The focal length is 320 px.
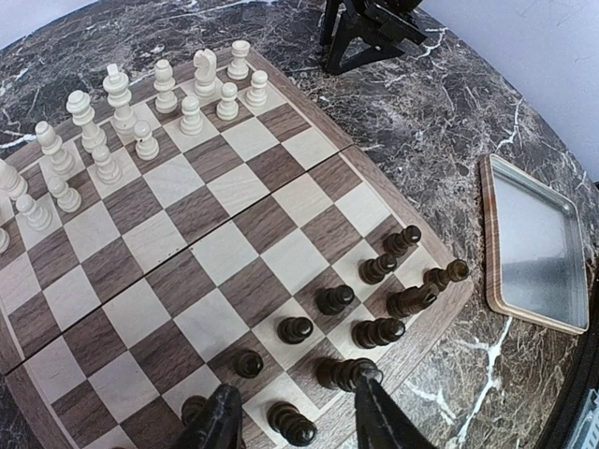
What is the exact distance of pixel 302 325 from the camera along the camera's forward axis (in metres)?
0.148

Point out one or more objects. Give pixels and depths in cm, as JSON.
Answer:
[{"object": "chessboard", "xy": [234, 251], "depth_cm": 18.2}]

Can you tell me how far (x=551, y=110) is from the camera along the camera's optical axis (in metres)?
0.427

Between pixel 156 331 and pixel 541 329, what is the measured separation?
32.9 centimetres

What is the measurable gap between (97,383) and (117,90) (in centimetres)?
16.7

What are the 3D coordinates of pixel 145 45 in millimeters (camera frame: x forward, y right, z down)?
(273, -151, -187)

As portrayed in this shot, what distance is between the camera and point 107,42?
267mm

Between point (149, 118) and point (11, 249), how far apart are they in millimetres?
133

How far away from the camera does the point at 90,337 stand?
0.144 metres

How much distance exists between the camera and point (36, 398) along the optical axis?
0.397ft

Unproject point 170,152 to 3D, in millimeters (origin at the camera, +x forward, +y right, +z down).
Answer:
(200, -80, -48)

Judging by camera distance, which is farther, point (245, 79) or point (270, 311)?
point (245, 79)

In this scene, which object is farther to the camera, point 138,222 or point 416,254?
point 416,254

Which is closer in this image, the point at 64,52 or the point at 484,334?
the point at 484,334

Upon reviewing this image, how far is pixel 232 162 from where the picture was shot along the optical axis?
8.11 inches

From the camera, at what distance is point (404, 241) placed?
185 millimetres

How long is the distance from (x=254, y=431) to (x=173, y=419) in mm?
43

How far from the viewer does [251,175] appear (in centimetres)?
20.5
